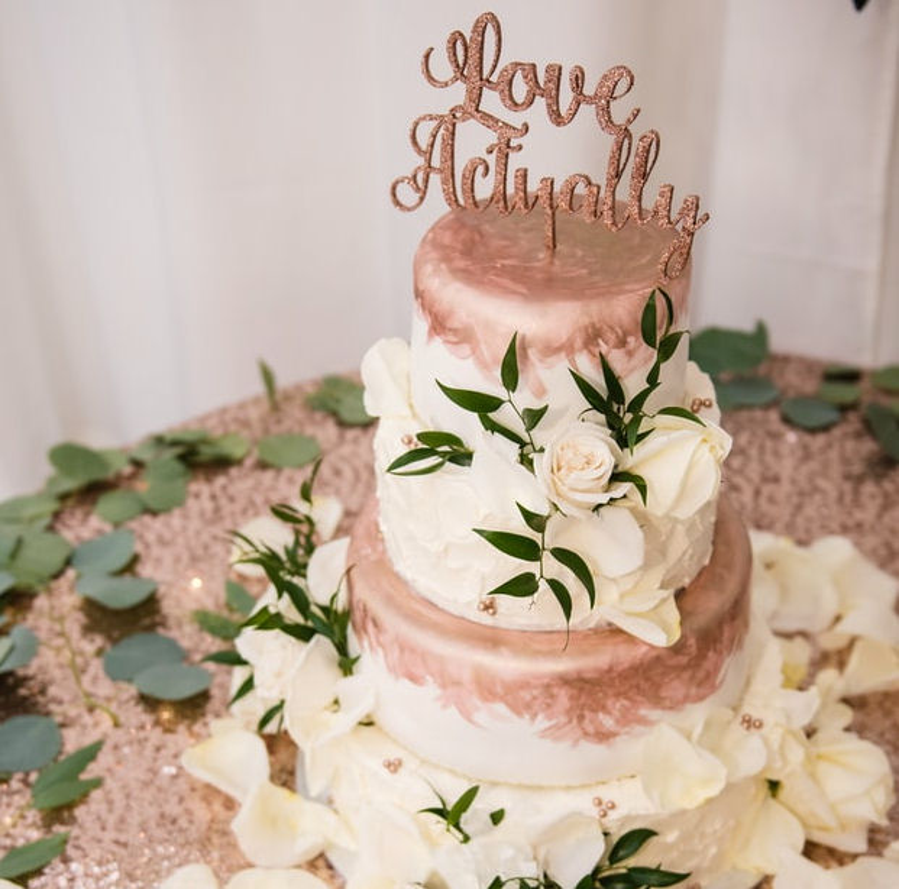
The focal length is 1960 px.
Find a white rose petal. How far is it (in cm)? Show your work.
Position in the image: (283, 827)
Opposite edges: (232, 824), (340, 831)
Size in the image = sqrt((340 - 232)^2 + (831 - 824)^2) = 108 px
True size: about 6.7 cm
Depth = focal length * true size / size in the image = 1960 * 6.7 / 108 = 121.6 cm
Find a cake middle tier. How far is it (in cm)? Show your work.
Position in the image: (543, 672)
Opposite edges: (358, 669), (746, 666)
Size in the image = sqrt((746 - 358)^2 + (669 - 666)^2) = 388 px
True size: about 22.1 cm
Depth = focal length * true size / size in the image = 1960 * 22.1 / 388 = 111.6 cm
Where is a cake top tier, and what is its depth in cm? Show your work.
Position in the image: (542, 288)
Opposite edges: (417, 280), (686, 294)
Size in the image = sqrt((686 - 417)^2 + (294 - 280)^2) = 269 px
True size: about 14.6 cm
Depth = focal length * true size / size in the image = 1960 * 14.6 / 269 = 106.4 cm
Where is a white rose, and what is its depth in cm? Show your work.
Position in the image: (679, 465)
Opposite edges: (649, 511), (707, 422)
Size in the image = sqrt((707 - 649)^2 + (511 - 422)^2) = 106 px
True size: about 5.7 cm
Depth = focal length * true size / size in the image = 1960 * 5.7 / 106 = 105.4 cm
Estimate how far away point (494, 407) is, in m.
1.043
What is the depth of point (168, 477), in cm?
156.0
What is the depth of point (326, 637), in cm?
119.7
